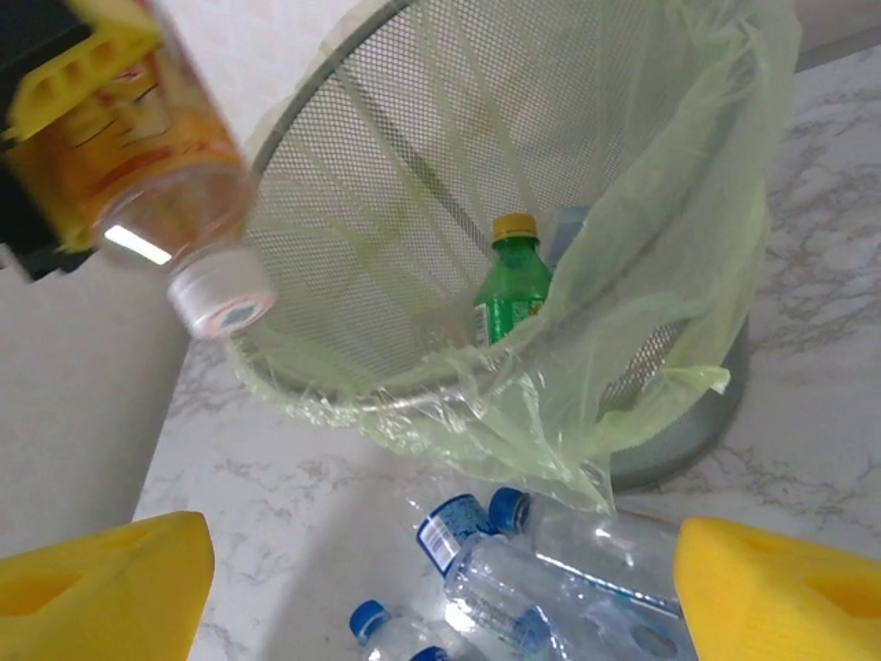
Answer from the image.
From the camera's view, to which side is the gripper displaced from the liner @ (661, 207), right or left?
left
If a laser pointer's dot moved from the liner @ (661, 207) to the green bottle @ (512, 282) on a screen displaying this picture, would it travel left or right?
left
For the green bottle @ (512, 282) and the liner @ (661, 207) to be equally far from the camera by moving only the liner @ (661, 207), should the liner @ (661, 207) go toward the camera or away from the camera?
away from the camera
